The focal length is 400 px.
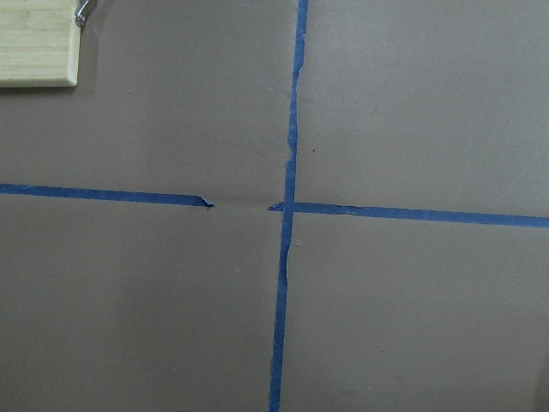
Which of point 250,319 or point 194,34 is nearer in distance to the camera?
point 250,319

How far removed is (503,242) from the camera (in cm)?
38.3

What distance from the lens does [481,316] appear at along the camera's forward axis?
0.377 m

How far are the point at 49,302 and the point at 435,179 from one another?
39.4cm

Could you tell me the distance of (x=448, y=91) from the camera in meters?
0.396

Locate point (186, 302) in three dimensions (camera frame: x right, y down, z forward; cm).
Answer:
(-8.6, 9.4, 38.1)

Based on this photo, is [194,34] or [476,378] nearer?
[476,378]

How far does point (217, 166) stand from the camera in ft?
1.289

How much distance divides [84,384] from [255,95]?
325mm

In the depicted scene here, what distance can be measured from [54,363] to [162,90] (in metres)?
0.285

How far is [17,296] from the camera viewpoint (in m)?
0.385

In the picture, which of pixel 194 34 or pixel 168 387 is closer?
pixel 168 387

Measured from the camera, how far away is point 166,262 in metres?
0.385

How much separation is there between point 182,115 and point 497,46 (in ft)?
1.067

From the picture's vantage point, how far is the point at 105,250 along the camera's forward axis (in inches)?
15.25

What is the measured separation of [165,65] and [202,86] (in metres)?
0.044

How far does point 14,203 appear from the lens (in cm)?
39.3

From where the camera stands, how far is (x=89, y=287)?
1.261 feet

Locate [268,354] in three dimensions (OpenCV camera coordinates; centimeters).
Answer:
(-0.7, 14.2, 37.6)

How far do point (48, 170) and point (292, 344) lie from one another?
0.967ft

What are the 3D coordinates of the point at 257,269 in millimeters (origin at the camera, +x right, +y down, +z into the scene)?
(-17, 63, 383)
